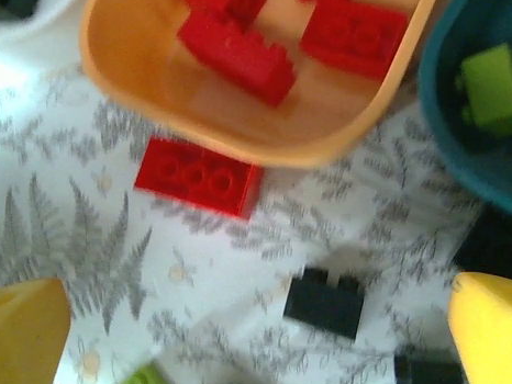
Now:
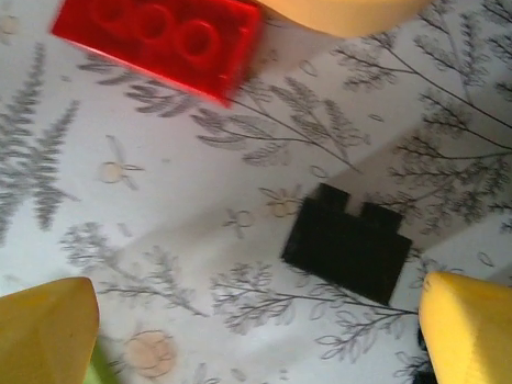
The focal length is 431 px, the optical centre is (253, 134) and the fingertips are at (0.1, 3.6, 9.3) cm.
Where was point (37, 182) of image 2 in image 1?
[129, 287]
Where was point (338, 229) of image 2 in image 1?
[317, 295]
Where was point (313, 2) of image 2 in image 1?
[279, 161]
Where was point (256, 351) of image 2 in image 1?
out of view
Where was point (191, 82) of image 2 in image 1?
[221, 208]
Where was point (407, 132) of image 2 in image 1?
[367, 224]
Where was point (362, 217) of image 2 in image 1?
[337, 286]
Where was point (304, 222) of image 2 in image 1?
[294, 292]
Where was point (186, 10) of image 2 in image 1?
[213, 165]
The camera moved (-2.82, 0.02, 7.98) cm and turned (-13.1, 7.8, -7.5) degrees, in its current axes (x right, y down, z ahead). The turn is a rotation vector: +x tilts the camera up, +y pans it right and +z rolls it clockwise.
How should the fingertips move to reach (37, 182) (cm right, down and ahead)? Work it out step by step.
Match in image 1: (129, 287)
Lens distortion: small
Without the rotation = (129, 287) rotated by (13.1, -7.8, 7.5) degrees = (57, 167)
Parallax in x = 57 - 37 = 20 px
Pixels from centre = 57 - 253 = -196 px
Depth = (focal length * move right - pixels from centre * move ahead) / parallax = (431 * (-2.82) - (-196) * 7.98) / 20 = (-1215.42 - (-1564.08)) / 20 = 348.66 / 20 = 17.4 cm
Right of the camera = (x - centre x) * depth / focal length = (37 - 253) * 17.4 / 431 = -8.7 cm
Down from the camera = (y - centre y) * depth / focal length = (182 - 134) * 17.4 / 431 = 1.9 cm
From the fingertips = (right, down, depth) - fingertips = (-8.7, 1.9, 17.4) - (0.1, 3.6, 9.3) = (-8.8, -1.7, 8.1) cm
If I closed now, would that point be between the fingertips? no
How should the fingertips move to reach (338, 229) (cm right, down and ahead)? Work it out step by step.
Match in image 1: (317, 295)
Lens distortion: small
Without the rotation = (317, 295) rotated by (13.1, -7.8, 7.5) degrees = (242, 192)
Parallax in x = 242 - 338 = -96 px
Pixels from centre = 242 - 253 = -11 px
Depth = (focal length * move right - pixels from centre * move ahead) / parallax = (431 * (-2.82) - (-11) * 7.98) / (-96) = (-1215.42 - (-87.78)) / (-96) = -1127.64 / (-96) = 11.7 cm
Right of the camera = (x - centre x) * depth / focal length = (338 - 253) * 11.7 / 431 = 2.3 cm
Down from the camera = (y - centre y) * depth / focal length = (229 - 134) * 11.7 / 431 = 2.6 cm
From the fingertips = (right, down, depth) - fingertips = (2.3, 2.6, 11.7) - (0.1, 3.6, 9.3) = (2.2, -1.0, 2.4) cm
If I closed now, would that point be between the fingertips? no
